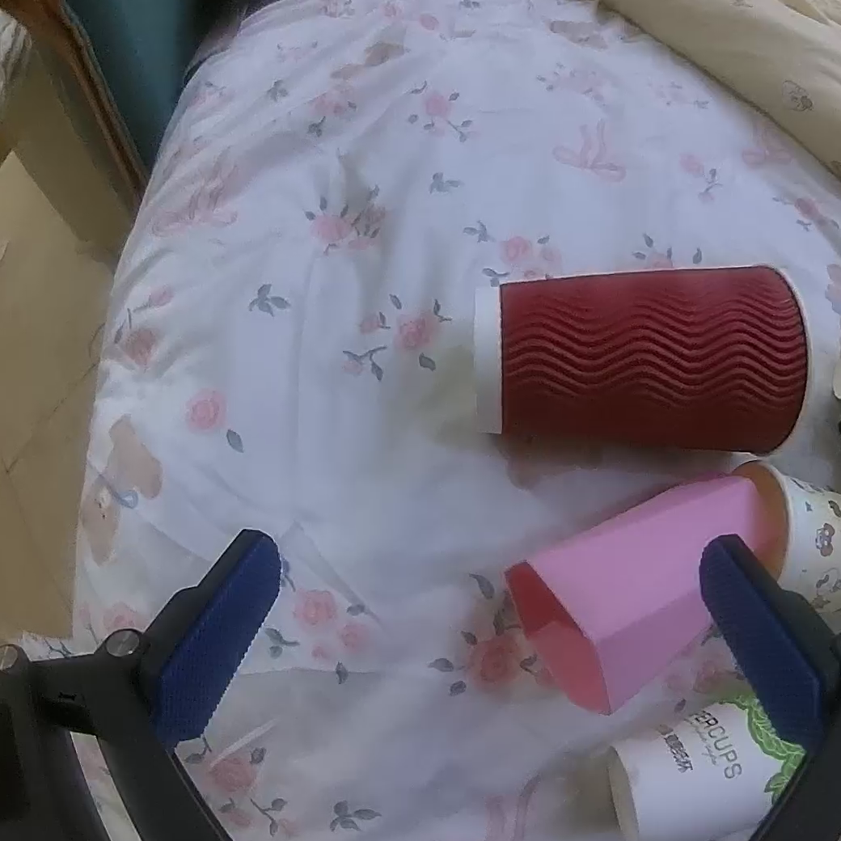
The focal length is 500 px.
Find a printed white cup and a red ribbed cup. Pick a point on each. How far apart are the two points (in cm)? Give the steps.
Printed white cup: pixel (832, 547), depth ≈ 15.0 cm
Red ribbed cup: pixel (646, 361), depth ≈ 16.8 cm
Difference across the image ≈ 10.3 cm
Depth difference = 16.8 − 15.0 = 1.8 cm
Straight-line distance = √(difference across the image² + depth difference²) = √(10.3² + 1.8²) = 10.5 cm
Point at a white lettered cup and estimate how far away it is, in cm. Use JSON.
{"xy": [695, 774], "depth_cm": 12.3}
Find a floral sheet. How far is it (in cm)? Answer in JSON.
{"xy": [324, 281], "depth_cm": 23.8}
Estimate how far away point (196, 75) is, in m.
0.271
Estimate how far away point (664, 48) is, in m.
0.373
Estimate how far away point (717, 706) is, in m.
0.152
